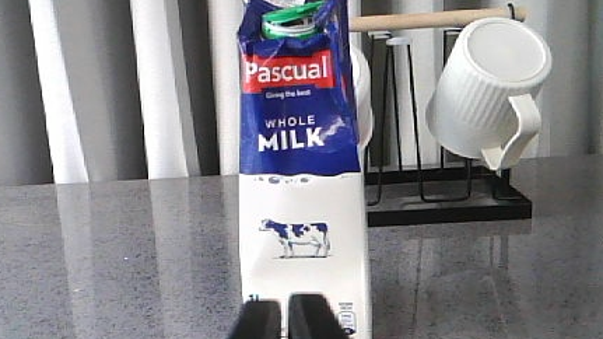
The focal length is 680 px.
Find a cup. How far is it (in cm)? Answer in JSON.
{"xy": [484, 116], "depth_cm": 56.1}
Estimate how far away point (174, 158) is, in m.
0.79
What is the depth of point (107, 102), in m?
0.79
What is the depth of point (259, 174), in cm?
37.3
